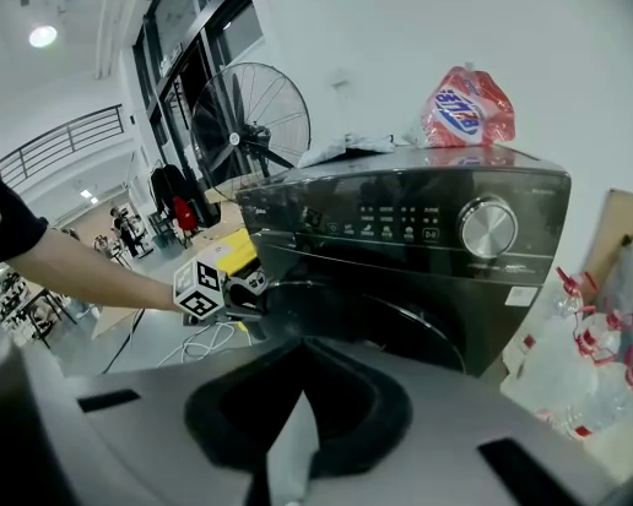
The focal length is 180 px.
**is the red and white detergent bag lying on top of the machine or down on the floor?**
it's sitting on top of the machine.

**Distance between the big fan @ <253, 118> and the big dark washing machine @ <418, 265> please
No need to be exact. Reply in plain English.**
It's about 107 cm.

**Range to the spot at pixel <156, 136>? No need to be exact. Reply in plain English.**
Looks like 247 cm.

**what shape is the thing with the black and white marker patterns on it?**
a cube

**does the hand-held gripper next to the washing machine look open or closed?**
it's hard to tell, since its jaws aren't clearly visible from here.

